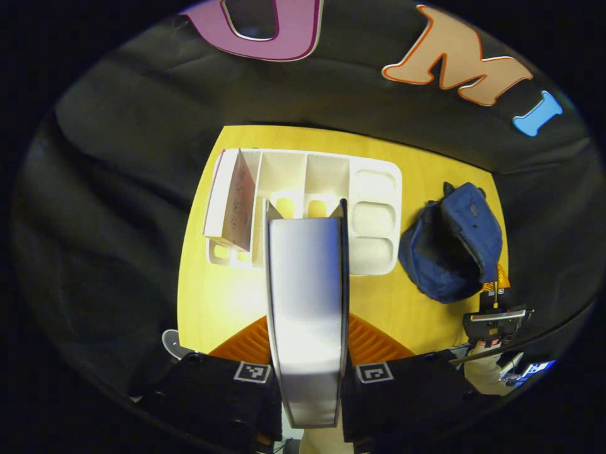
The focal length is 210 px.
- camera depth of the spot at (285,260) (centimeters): 9.5
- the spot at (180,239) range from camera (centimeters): 76.2
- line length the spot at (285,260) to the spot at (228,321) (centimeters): 45.8
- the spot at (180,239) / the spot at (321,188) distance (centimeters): 66.6
